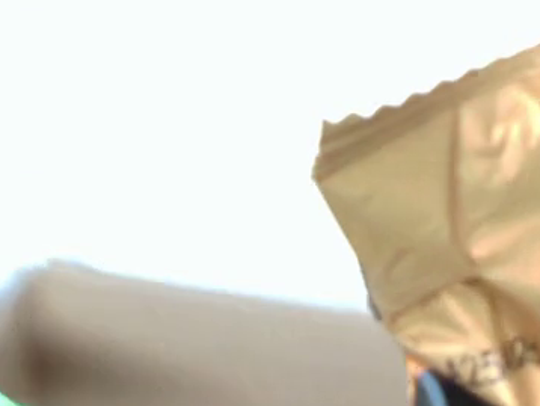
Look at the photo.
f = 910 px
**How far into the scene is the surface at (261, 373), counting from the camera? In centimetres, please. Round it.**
33 centimetres

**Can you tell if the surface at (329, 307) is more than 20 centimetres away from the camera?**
yes

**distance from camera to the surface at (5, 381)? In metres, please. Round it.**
0.34 metres

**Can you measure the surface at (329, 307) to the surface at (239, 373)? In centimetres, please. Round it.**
5 centimetres

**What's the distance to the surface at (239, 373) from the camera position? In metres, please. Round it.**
0.33 metres

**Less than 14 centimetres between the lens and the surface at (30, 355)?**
no

